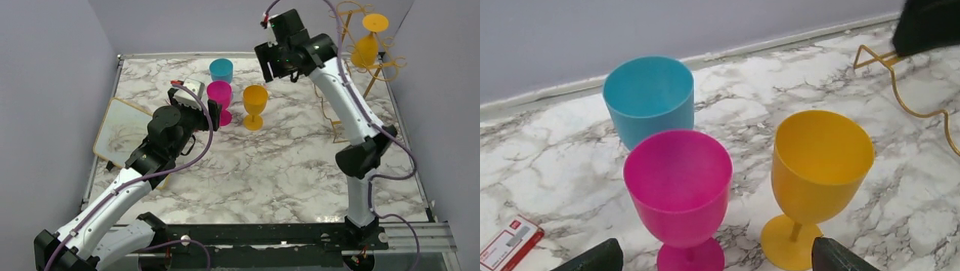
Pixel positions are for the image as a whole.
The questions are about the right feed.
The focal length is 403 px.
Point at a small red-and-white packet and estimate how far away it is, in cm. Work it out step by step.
Position in the image: (507, 248)
Endpoints: (496, 236), (521, 260)
Apparent size = √((521 - 496)² + (260 - 236)²) = 35 px
Real size ≈ 3.9 cm
Depth = focal length · real size / apparent size = 403 · 3.9 / 35 = 44.9 cm
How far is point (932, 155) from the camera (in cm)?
54.9
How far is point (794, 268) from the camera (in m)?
0.444
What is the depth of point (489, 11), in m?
0.490
